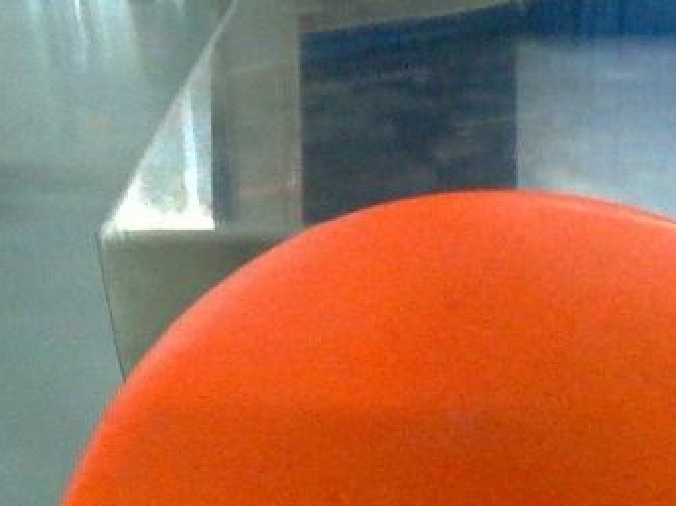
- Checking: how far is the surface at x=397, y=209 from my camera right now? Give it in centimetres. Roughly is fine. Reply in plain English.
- In camera coordinates, the surface at x=397, y=209 has a depth of 8 centimetres.
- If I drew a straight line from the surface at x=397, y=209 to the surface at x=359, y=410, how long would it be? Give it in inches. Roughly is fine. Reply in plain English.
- The direct distance between the surface at x=397, y=209 and the surface at x=359, y=410 works out to 1 inch.
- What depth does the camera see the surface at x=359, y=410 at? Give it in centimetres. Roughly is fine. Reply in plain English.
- In this image, the depth of the surface at x=359, y=410 is roughly 6 centimetres.
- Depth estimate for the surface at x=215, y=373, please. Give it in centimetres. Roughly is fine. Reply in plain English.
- From where the picture was taken, the surface at x=215, y=373 is about 7 centimetres away.
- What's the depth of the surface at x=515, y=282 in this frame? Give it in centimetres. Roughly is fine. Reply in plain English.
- The estimated depth of the surface at x=515, y=282 from the camera is 7 centimetres.
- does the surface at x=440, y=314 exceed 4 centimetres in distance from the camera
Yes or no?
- Yes.
